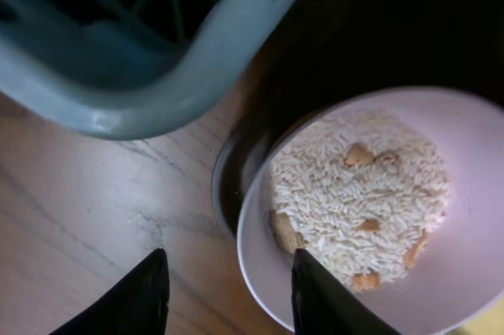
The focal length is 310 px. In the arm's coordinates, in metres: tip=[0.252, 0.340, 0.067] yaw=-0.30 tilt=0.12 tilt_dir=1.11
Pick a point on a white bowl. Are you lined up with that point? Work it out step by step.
White bowl: at (495, 165)
Spot straight below the gripper: (224, 193)
Offset right in the image ≈ 0.123 m
Offset up in the image ≈ 0.019 m
Image right, in the arm's axes = (cos(yaw), sin(yaw)) = (cos(-0.30), sin(-0.30)) = (0.955, -0.296)
Image up, in the arm's axes = (-sin(yaw), cos(yaw)) = (0.296, 0.955)
Move = offset right * image right + offset up * image up = 0.123 * (0.955, -0.296) + 0.019 * (0.296, 0.955) = (0.123, -0.018) m
Target = tip + move = (0.252, 0.340) + (0.123, -0.018) = (0.375, 0.322) m
Distance to move = sqrt(0.123^2 + (-0.018)^2) = 0.124 m
Lined up (within 0.02 m)? 0.124 >= 0.02, so no
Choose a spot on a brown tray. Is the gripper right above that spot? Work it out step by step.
Brown tray: at (229, 174)
Spot straight below the gripper: (224, 193)
Offset right in the image ≈ 0.002 m
Offset up in the image ≈ 0.009 m
Image right, in the arm's axes = (cos(yaw), sin(yaw)) = (cos(-0.30), sin(-0.30)) = (0.955, -0.296)
Image up, in the arm's axes = (-sin(yaw), cos(yaw)) = (0.296, 0.955)
Move = offset right * image right + offset up * image up = 0.002 * (0.955, -0.296) + 0.009 * (0.296, 0.955) = (0.005, 0.008) m
Target = tip + move = (0.252, 0.340) + (0.005, 0.008) = (0.257, 0.348) m
Distance to move = sqrt(0.005^2 + 0.008^2) = 0.009 m
Lined up (within 0.02 m)? 0.009 < 0.02, so yes
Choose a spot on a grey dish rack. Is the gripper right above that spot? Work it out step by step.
Grey dish rack: at (116, 79)
Spot straight below the gripper: (224, 193)
Offset right in the image ≈ -0.022 m
Offset up in the image ≈ 0.059 m
Image right, in the arm's axes = (cos(yaw), sin(yaw)) = (cos(-0.30), sin(-0.30)) = (0.955, -0.296)
Image up, in the arm's axes = (-sin(yaw), cos(yaw)) = (0.296, 0.955)
Move = offset right * image right + offset up * image up = -0.022 * (0.955, -0.296) + 0.059 * (0.296, 0.955) = (-0.004, 0.063) m
Target = tip + move = (0.252, 0.340) + (-0.004, 0.063) = (0.248, 0.403) m
Distance to move = sqrt((-0.004)^2 + 0.063^2) = 0.063 m
Lined up (within 0.02 m)? 0.063 >= 0.02, so no
